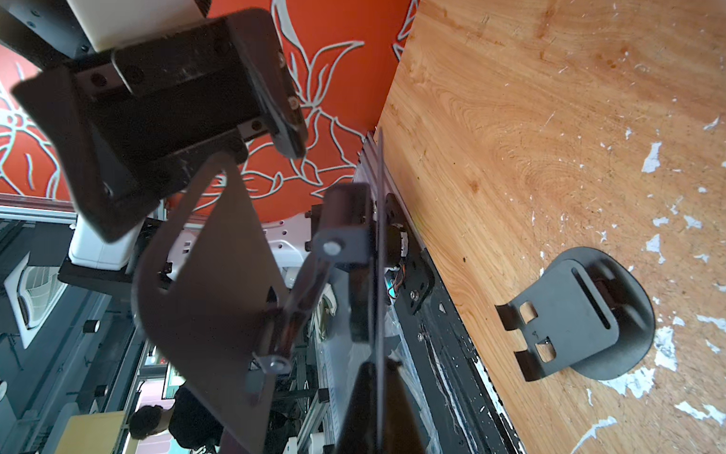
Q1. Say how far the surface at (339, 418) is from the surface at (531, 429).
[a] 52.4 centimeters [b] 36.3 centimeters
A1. [a]

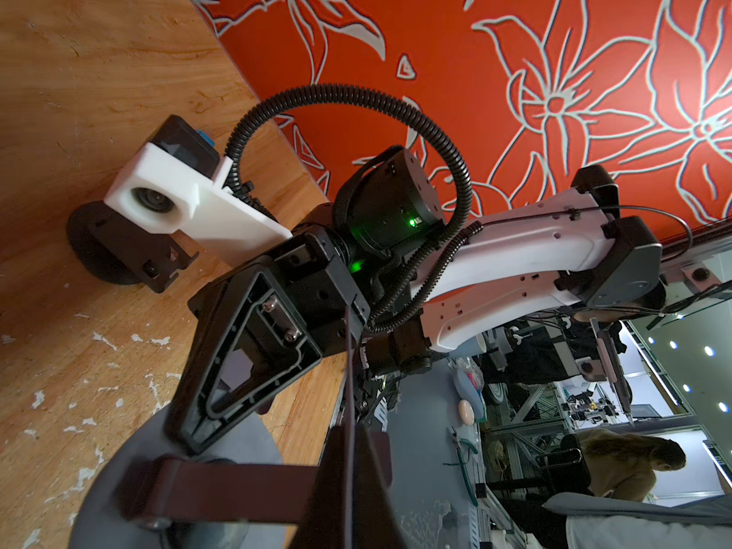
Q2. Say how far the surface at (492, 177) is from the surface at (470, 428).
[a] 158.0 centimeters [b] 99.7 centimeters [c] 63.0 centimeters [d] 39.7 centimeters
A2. [c]

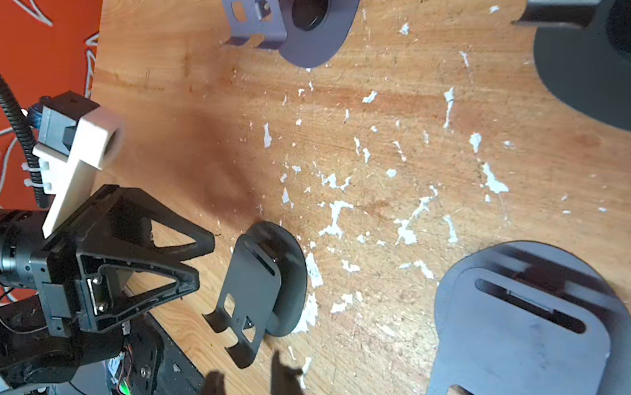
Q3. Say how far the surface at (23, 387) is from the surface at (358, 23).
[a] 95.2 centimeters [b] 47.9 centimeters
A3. [b]

